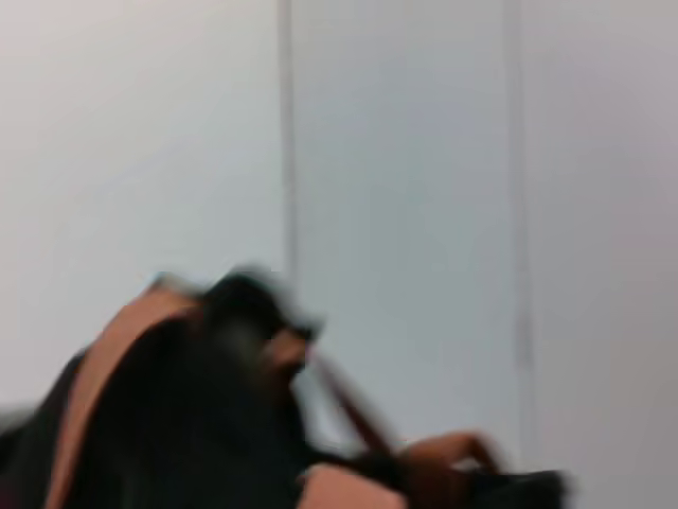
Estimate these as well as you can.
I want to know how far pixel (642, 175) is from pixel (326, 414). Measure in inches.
Around 18.6 inches.
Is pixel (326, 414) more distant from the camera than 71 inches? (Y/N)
N.
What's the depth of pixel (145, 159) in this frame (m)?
Around 0.804 metres.
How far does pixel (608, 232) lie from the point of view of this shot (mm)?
Around 534 millimetres.
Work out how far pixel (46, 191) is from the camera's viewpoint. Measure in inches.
Around 29.1 inches.
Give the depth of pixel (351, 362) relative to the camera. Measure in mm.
Around 776 millimetres.
